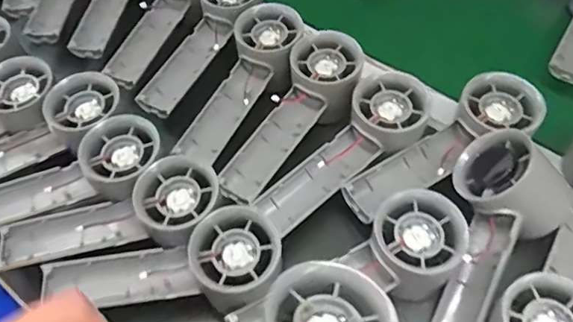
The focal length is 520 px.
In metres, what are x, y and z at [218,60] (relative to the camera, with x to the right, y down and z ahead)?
(-0.059, -0.086, 0.443)

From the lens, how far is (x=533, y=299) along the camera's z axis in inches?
12.45

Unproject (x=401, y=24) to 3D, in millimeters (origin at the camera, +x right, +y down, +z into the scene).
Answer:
(157, -187, 715)

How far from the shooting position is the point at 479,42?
0.790 m

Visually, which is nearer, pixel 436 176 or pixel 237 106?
pixel 436 176

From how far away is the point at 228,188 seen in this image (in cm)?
38.4

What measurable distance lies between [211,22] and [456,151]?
0.237 m

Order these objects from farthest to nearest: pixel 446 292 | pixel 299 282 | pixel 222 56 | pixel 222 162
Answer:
pixel 222 56, pixel 222 162, pixel 446 292, pixel 299 282

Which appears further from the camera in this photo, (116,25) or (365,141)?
(116,25)

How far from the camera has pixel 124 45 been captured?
0.458m

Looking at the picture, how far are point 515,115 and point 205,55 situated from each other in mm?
253

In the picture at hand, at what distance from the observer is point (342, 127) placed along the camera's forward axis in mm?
408

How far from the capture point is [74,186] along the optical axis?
0.379 m

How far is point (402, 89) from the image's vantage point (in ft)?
1.312

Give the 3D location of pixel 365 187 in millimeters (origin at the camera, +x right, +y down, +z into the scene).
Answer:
(57, 19, 378)

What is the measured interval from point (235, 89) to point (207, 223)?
0.134m

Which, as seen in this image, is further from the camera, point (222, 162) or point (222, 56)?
point (222, 56)

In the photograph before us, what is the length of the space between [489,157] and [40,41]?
39.4cm

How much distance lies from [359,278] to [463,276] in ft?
0.454

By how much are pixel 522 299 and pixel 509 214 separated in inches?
2.17

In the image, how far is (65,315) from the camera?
0.210m

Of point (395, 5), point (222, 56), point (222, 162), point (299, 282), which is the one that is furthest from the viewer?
point (395, 5)

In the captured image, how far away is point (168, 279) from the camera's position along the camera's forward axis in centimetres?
34.9
